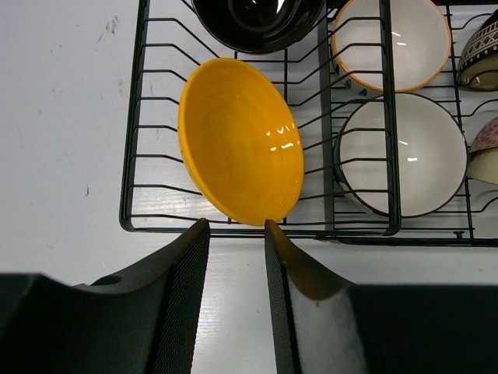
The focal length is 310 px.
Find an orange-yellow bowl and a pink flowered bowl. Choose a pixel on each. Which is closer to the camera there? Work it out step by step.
Orange-yellow bowl: at (241, 146), depth ≈ 24.4 cm
Pink flowered bowl: at (486, 139), depth ≈ 27.7 cm
Compare the depths: 24.4 < 27.7
Closer: orange-yellow bowl
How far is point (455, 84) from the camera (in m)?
0.346
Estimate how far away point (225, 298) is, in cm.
34.1
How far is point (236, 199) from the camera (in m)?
0.216
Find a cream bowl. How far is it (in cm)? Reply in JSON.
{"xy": [431, 140], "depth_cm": 27.5}
